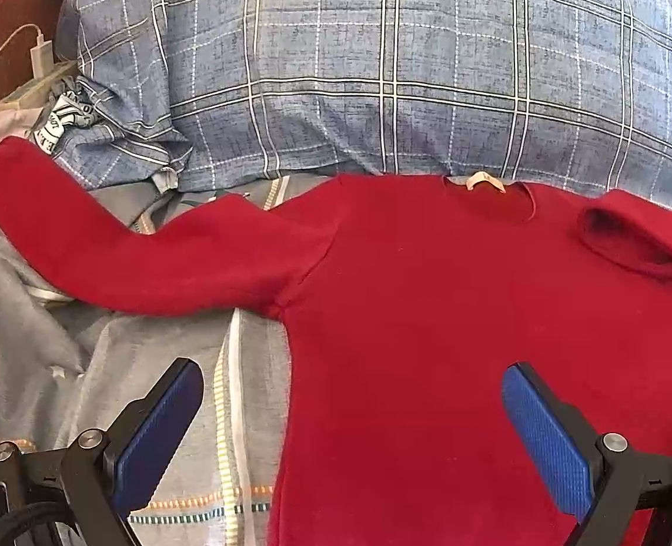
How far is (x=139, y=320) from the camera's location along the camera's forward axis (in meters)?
0.247

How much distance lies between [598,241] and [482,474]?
23.9cm

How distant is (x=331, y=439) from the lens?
0.583 feet

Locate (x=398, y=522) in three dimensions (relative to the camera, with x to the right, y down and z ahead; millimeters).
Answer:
(29, 122, 145)

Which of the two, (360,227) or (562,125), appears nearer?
(360,227)

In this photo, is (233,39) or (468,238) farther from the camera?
(233,39)

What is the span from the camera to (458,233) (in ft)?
0.967

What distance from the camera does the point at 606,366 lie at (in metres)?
0.190

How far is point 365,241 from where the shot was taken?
282mm

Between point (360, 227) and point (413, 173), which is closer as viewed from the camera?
point (360, 227)

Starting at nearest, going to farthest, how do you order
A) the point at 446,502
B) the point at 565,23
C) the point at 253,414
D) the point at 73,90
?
the point at 446,502
the point at 253,414
the point at 565,23
the point at 73,90

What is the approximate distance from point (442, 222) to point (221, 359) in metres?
0.212

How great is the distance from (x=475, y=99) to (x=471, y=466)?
0.351m

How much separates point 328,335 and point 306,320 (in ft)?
0.058

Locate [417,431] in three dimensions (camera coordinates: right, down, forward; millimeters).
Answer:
(43, 85, 177)

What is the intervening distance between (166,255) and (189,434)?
0.518 ft

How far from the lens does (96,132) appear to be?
0.321 meters

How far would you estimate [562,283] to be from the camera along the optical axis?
24.6cm

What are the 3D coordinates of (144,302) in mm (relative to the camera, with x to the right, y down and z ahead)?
(-137, 21, 234)

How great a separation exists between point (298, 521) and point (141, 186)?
369mm

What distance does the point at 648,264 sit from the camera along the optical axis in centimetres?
23.2

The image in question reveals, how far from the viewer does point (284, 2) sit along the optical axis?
12.58 inches

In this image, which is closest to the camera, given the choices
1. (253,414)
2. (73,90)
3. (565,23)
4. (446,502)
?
(446,502)
